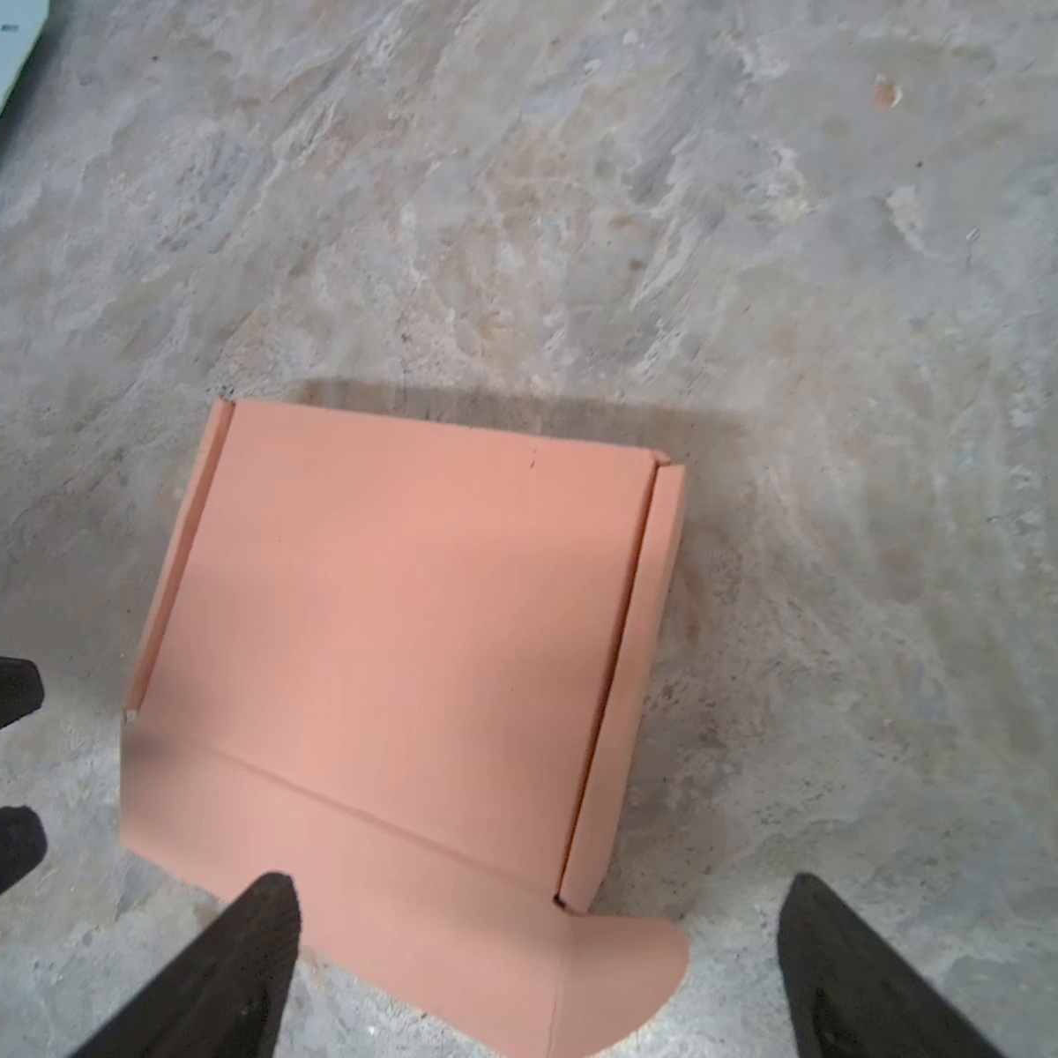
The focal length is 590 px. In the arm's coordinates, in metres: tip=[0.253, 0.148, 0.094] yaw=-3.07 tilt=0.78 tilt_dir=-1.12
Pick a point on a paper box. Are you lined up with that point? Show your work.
Paper box: at (401, 644)
Going straight down, the gripper lands at: (586, 855)
Error right in the picture ≈ -0.049 m
Error up in the picture ≈ 0.047 m
Picture right, in the arm's axes = (cos(yaw), sin(yaw)) = (cos(-3.07), sin(-3.07)) = (-0.997, -0.072)
Picture up, in the arm's axes = (-sin(yaw), cos(yaw)) = (0.072, -0.997)
Move = error right × picture right + error up × picture up = -0.049 × (-0.997, -0.072) + 0.047 × (0.072, -0.997) = (0.052, -0.043) m
Target = tip + move = (0.253, 0.148) + (0.052, -0.043) = (0.305, 0.105) m
Distance to move = √(0.052² + (-0.043)²) = 0.067 m
Lined up (within 0.02 m)? 0.067 ≥ 0.02, so no
